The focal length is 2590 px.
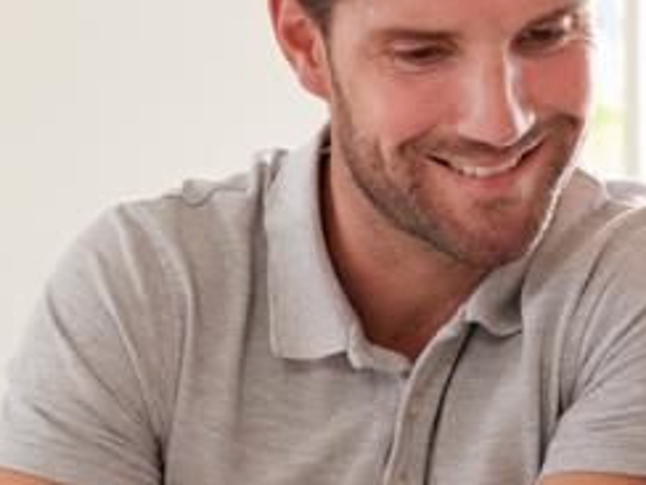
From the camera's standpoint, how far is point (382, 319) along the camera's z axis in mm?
2075

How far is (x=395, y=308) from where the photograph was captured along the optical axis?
2.07 m

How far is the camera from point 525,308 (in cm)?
196

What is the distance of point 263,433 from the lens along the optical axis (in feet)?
6.65

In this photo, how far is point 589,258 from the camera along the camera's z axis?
196 cm

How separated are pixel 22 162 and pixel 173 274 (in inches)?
47.3

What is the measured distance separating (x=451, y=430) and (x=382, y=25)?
314mm

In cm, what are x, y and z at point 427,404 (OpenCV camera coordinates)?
(8, 12, 198)

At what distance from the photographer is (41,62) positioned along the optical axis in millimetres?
3276

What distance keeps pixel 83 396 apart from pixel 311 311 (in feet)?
0.63

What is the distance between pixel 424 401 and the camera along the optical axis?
6.49 ft

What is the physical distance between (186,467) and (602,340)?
0.35m

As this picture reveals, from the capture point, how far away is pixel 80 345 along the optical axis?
2.02 meters

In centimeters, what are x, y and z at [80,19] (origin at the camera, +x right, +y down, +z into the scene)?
(-31, -29, 333)

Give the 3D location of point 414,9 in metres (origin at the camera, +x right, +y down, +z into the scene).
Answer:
(0.07, -0.18, 1.97)

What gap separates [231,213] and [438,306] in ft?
0.65

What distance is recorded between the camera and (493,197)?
1.96m
